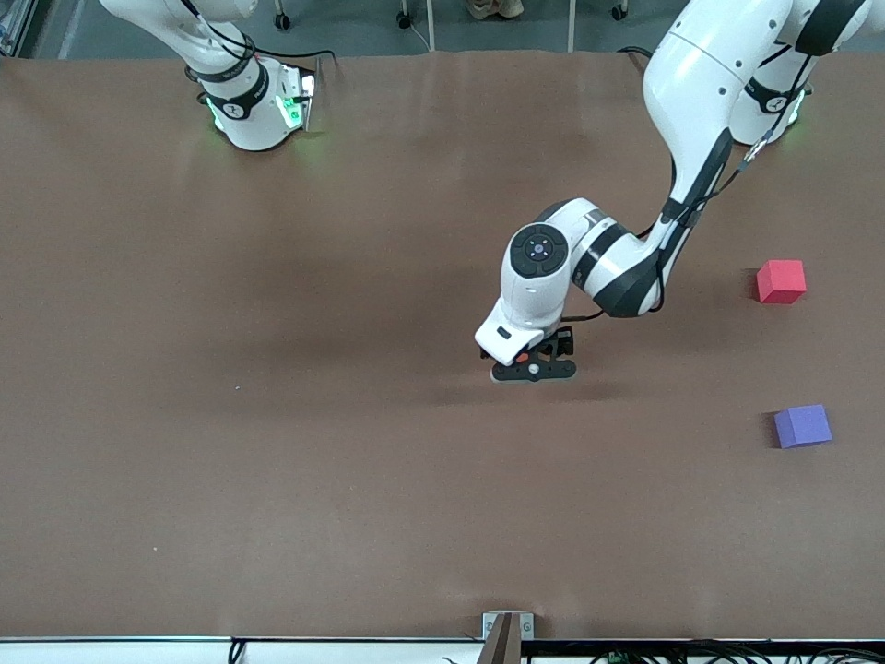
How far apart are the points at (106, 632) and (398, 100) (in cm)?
112.7
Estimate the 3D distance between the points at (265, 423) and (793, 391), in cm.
94.7
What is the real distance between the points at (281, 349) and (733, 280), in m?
0.87
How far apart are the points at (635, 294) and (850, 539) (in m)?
0.62
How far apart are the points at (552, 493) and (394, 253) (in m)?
0.55
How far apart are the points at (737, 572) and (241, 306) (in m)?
1.00
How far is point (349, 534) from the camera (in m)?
1.02
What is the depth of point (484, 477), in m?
1.05
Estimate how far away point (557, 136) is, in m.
1.28
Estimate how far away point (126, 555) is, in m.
1.01
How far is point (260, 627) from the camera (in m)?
0.97
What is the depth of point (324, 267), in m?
1.20
